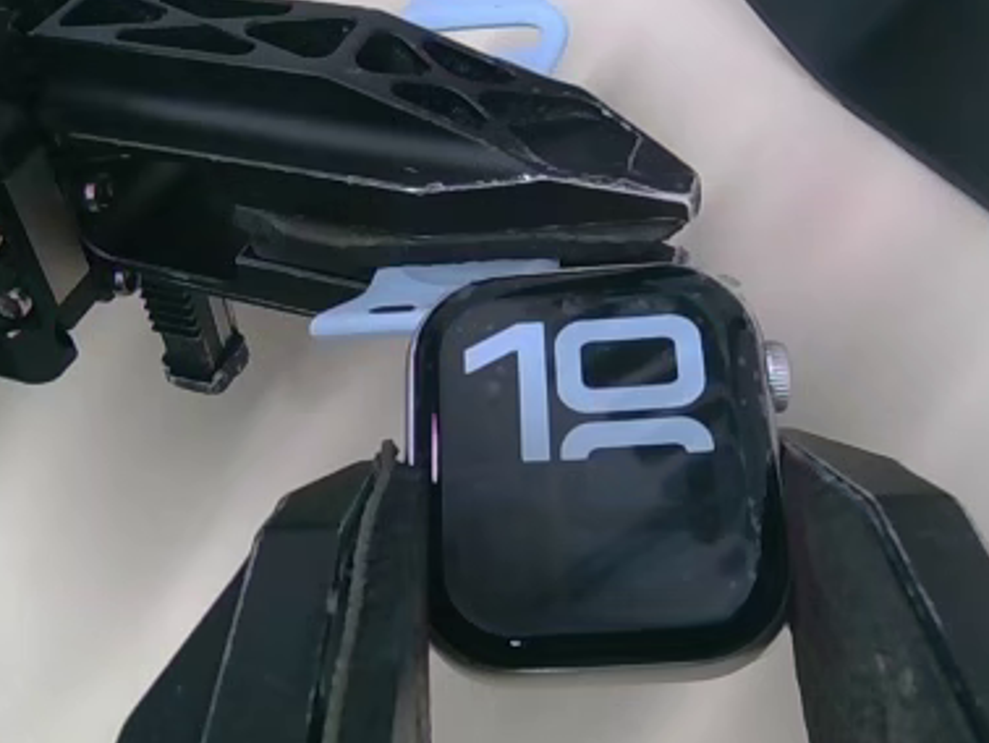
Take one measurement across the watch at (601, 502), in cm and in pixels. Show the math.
Physical span ≈ 3.9 cm
Opposite edges: (586, 273), (612, 670)
Span in pixels = √((612 - 586)² + (670 - 273)²) = 398 px
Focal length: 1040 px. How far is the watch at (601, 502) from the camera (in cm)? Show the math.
Depth = focal length · physical span / span in pixels = 1040 · 3.9 / 398 = 10.2 cm
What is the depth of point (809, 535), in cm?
8.7
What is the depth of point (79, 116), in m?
0.117
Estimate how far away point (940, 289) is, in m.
0.152
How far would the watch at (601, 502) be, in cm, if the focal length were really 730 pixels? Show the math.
Depth = focal length · physical span / span in pixels = 730 · 3.9 / 398 = 7.2 cm
